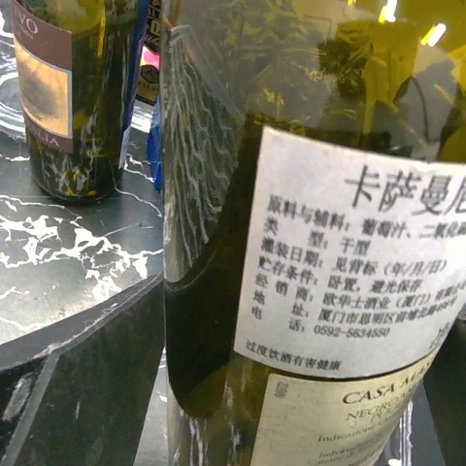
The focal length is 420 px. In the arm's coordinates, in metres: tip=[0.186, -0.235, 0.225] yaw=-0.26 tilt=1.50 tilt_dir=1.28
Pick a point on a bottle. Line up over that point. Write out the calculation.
Bottle: pixel (79, 36)
Spot straight below the gripper: (172, 414)
Gap right in the picture ≈ -0.111 m
Gap up in the picture ≈ 0.155 m
Picture right, in the arm's axes = (cos(yaw), sin(yaw)) = (cos(-0.26), sin(-0.26)) = (0.966, -0.257)
Picture up, in the arm's axes = (-sin(yaw), cos(yaw)) = (0.257, 0.966)
Move = gap right * picture right + gap up * picture up = -0.111 * (0.966, -0.257) + 0.155 * (0.257, 0.966) = (-0.067, 0.178) m
New position = tip + move = (0.186, -0.235) + (-0.067, 0.178) = (0.119, -0.057) m
Distance to move = sqrt((-0.067)^2 + 0.178^2) = 0.190 m
Lined up already (within 0.02 m)? 0.190 >= 0.02, so no
